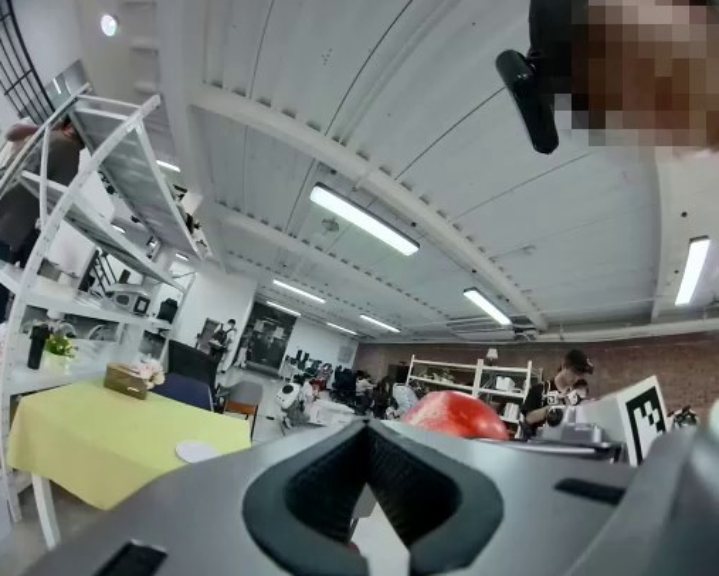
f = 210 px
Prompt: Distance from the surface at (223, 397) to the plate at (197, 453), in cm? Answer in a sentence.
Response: The surface at (223, 397) lies at a distance from the plate at (197, 453) of about 145.5cm.

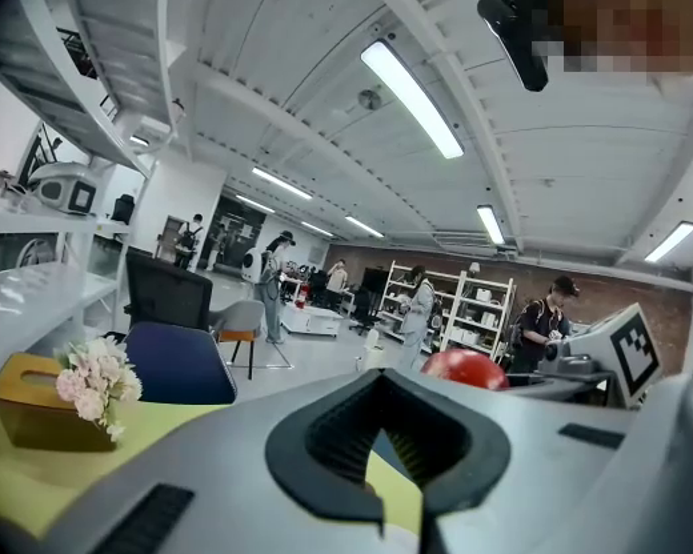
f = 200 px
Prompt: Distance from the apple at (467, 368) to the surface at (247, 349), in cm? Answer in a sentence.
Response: The apple at (467, 368) lies at a distance from the surface at (247, 349) of about 266.6cm.

